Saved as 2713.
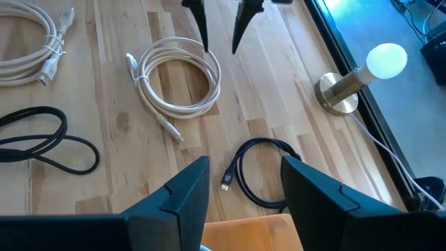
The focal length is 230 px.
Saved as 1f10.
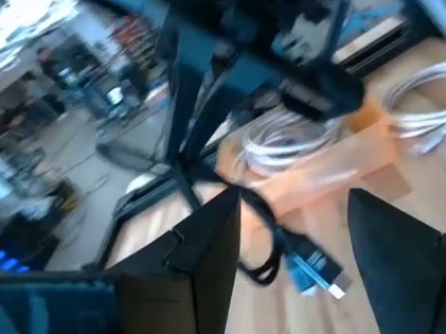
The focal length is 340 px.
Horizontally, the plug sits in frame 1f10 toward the right.
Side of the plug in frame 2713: left.
